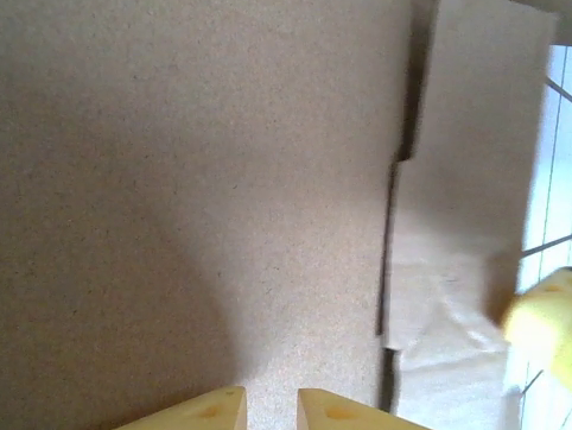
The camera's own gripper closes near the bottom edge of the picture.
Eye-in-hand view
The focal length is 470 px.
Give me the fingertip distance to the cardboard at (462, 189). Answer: ~4.2 inches
